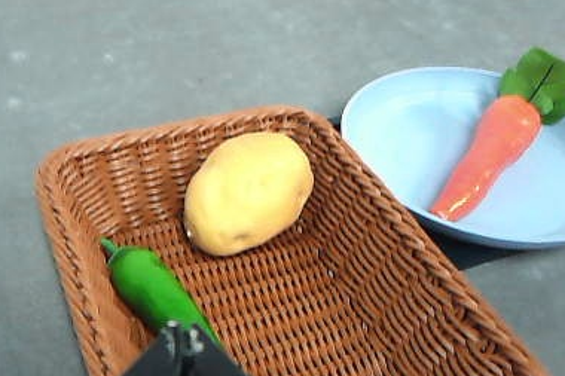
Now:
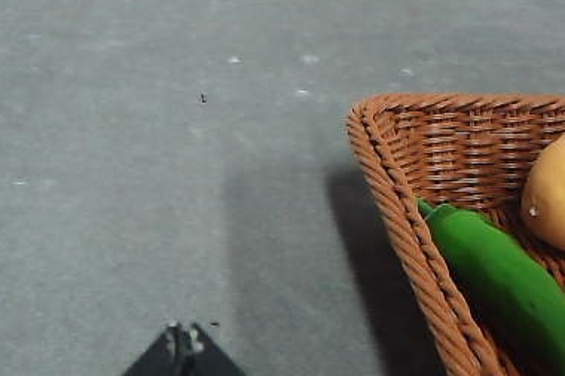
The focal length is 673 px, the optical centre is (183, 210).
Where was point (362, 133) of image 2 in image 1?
[47, 196]
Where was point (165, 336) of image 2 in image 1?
on the gripper
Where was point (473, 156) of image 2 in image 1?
[150, 180]
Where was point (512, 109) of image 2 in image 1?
[171, 137]
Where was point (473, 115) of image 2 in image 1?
[142, 148]
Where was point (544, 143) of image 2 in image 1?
[201, 159]
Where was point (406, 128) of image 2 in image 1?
[90, 171]
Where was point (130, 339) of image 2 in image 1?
out of view
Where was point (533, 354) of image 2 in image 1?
hidden
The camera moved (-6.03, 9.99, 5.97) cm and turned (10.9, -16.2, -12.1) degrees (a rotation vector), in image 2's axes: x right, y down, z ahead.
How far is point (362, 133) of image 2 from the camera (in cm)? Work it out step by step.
Match in image 1: (47, 196)
Lens distortion: small
With the camera's turn undone = (47, 196) rotated by (-10.9, 16.2, 12.1) degrees = (230, 316)
Shift in y = 316 - 133 = 183 px
Pixels from centre = 316 - 210 = 106 px
Depth = (focal length * move down - pixels from centre * move ahead) / shift = (673 * 9.99 - 106 * 5.97) / 183 = (6723.27 - 632.82) / 183 = 6090.45 / 183 = 33.3 cm
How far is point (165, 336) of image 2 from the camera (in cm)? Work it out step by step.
Match in image 1: it moves with the camera, so can't triangulate
Estimated depth ≈ 12.3 cm
